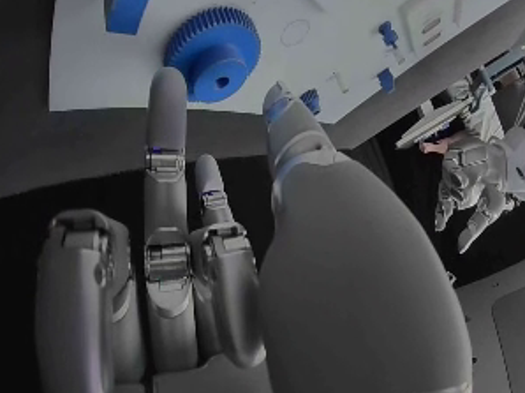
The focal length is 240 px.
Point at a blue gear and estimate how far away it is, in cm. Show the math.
Pixel: (217, 48)
Edge pixels: (192, 18), (238, 87)
Size in pixels = √((238 - 192)² + (87 - 18)²) = 83 px
True size ≈ 4.5 cm
Depth = focal length · true size / size in pixels = 240 · 4.5 / 83 = 13.0 cm
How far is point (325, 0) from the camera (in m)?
0.13
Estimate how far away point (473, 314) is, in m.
1.86
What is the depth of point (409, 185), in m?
2.57
